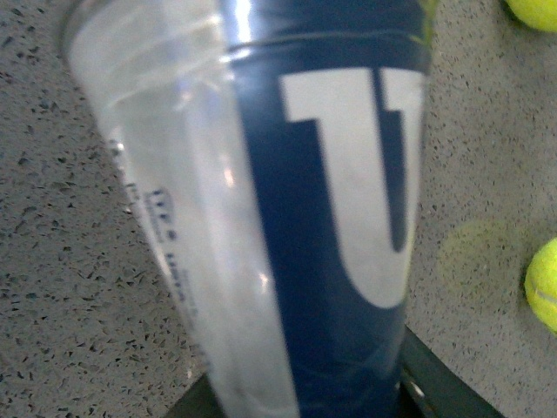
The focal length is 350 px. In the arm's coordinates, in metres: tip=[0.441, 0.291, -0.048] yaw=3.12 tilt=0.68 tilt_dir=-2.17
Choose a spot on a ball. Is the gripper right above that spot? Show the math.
Ball: pixel (540, 283)
Going straight down, the gripper lands at: (251, 270)
Gap right in the picture ≈ 0.169 m
Gap up in the picture ≈ -0.012 m
Picture right, in the arm's axes = (cos(yaw), sin(yaw)) = (cos(3.12), sin(3.12)) = (-1.000, 0.022)
Picture up, in the arm's axes = (-sin(yaw), cos(yaw)) = (-0.022, -1.000)
Move = gap right × picture right + gap up × picture up = 0.169 × (-1.000, 0.022) + (-0.012) × (-0.022, -1.000) = (-0.169, 0.016) m
Target = tip + move = (0.441, 0.291) + (-0.169, 0.016) = (0.272, 0.307) m
Length of the move = √((-0.169)² + 0.016²) = 0.170 m
Lined up (within 0.02 m)? 0.170 ≥ 0.02, so no
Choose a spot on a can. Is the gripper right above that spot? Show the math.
Can: pixel (259, 121)
Going straight down, the gripper lands at: (251, 270)
Gap right in the picture ≈ -0.028 m, ignoring height (the point only appears right of the landing spot because of the viewpoint)
Gap up in the picture ≈ 0.036 m
Picture right, in the arm's axes = (cos(yaw), sin(yaw)) = (cos(3.12), sin(3.12)) = (-1.000, 0.022)
Picture up, in the arm's axes = (-sin(yaw), cos(yaw)) = (-0.022, -1.000)
Move = gap right × picture right + gap up × picture up = -0.028 × (-1.000, 0.022) + 0.036 × (-0.022, -1.000) = (0.027, -0.037) m
Target = tip + move = (0.441, 0.291) + (0.027, -0.037) = (0.468, 0.254) m
Length of the move = √(0.027² + (-0.037)²) = 0.046 m
Lined up (within 0.02 m)? 0.046 ≥ 0.02, so no
